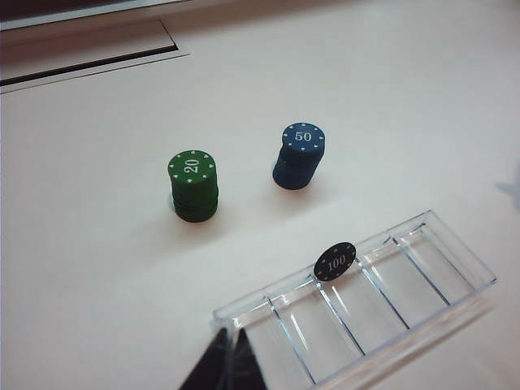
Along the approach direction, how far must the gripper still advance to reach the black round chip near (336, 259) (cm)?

Approx. 16.1cm.

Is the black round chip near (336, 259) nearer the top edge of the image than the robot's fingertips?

Yes.

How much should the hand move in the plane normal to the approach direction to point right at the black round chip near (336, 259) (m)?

Move the gripper 0.062m to the right and 0.101m down.

